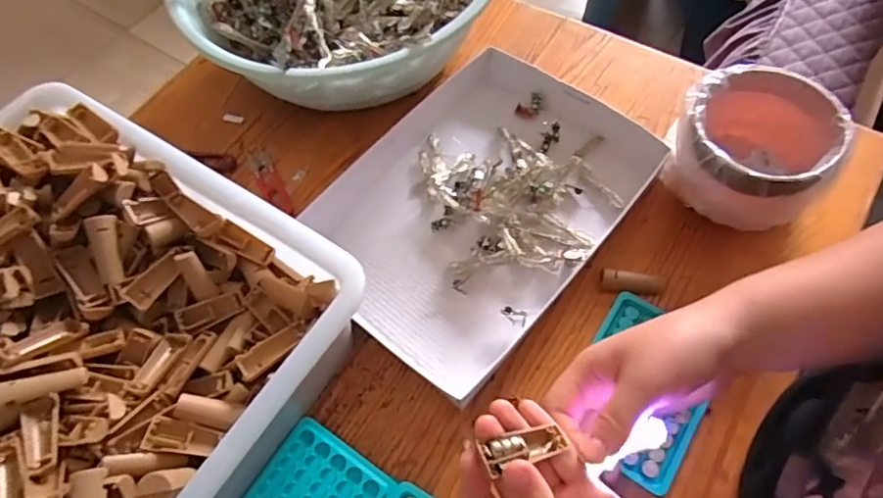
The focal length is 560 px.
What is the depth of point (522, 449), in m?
0.300
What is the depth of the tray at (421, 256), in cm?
51.3
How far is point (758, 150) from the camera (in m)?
0.446
